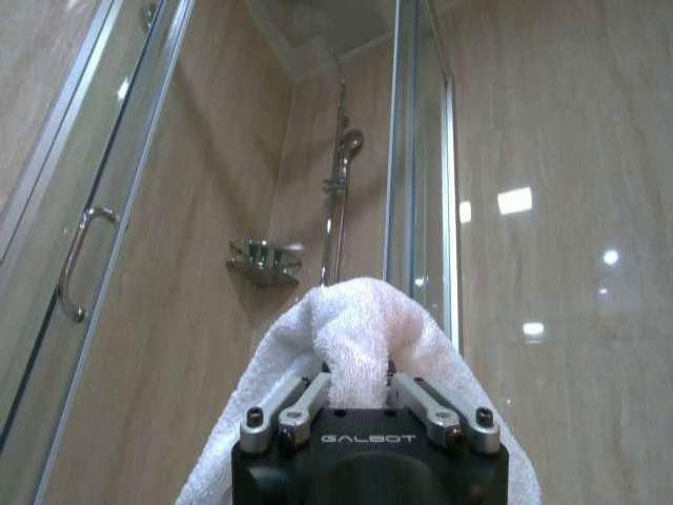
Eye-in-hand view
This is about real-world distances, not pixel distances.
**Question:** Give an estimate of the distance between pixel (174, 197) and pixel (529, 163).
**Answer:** 1.196 m

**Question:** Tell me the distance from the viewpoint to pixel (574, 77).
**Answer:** 1.116 m

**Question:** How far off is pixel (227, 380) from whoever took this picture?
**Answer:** 1.321 m

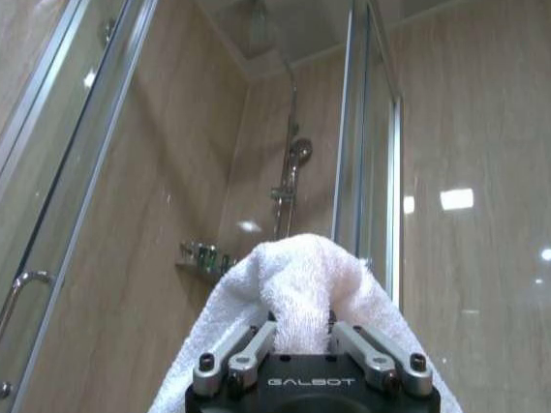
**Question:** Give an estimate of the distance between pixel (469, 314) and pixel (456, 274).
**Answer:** 0.098 m

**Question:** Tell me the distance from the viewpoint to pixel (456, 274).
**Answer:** 0.956 m

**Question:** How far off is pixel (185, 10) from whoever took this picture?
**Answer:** 1.452 m

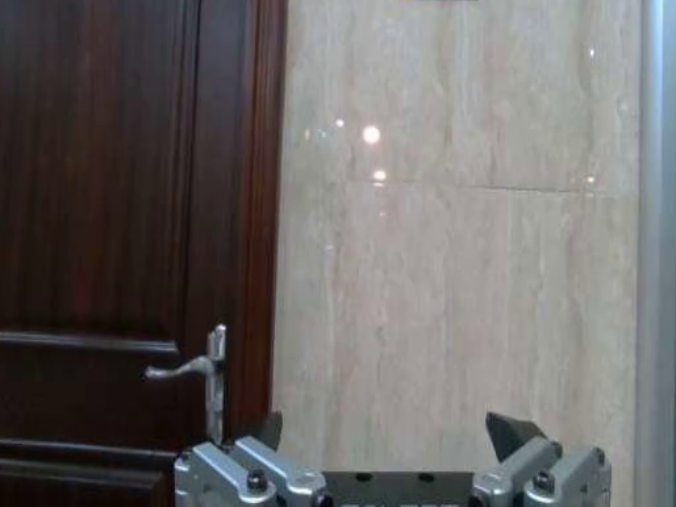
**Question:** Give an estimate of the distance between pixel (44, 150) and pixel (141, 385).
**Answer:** 0.357 m

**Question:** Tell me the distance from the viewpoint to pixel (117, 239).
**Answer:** 0.757 m

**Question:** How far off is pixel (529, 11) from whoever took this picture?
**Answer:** 0.607 m

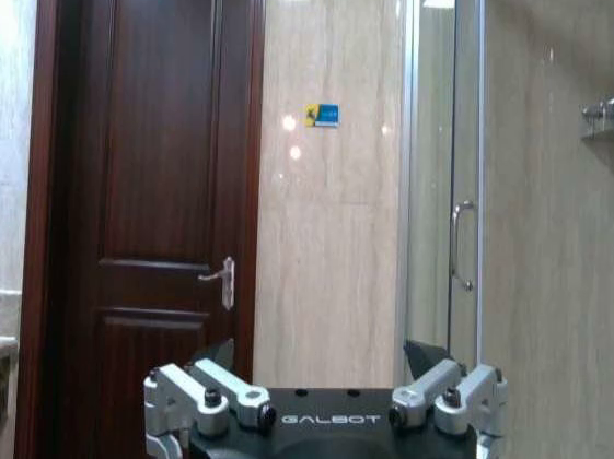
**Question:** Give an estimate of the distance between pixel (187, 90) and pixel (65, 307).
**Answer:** 0.770 m

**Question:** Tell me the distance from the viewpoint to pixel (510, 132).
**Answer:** 1.295 m

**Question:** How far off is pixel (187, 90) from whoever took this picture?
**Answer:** 1.374 m

